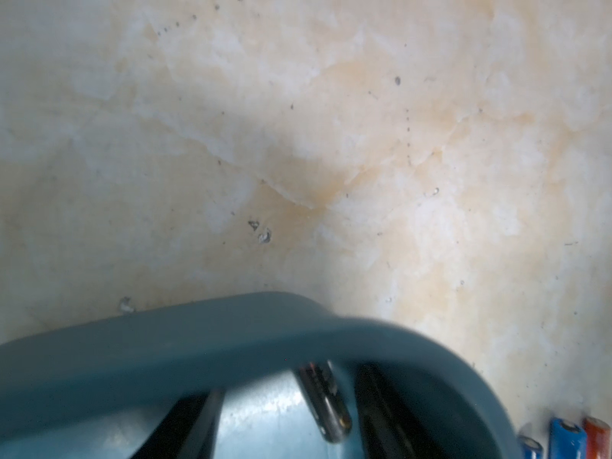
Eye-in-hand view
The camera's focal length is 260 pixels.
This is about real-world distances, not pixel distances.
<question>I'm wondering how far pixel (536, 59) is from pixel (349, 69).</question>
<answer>11.3 centimeters</answer>
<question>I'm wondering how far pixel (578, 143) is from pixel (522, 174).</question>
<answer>4.8 centimeters</answer>
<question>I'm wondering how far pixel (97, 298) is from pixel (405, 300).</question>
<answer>12.5 centimeters</answer>
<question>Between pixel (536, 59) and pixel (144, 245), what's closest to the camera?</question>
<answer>pixel (144, 245)</answer>
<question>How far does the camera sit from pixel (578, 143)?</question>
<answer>15.6 centimeters</answer>
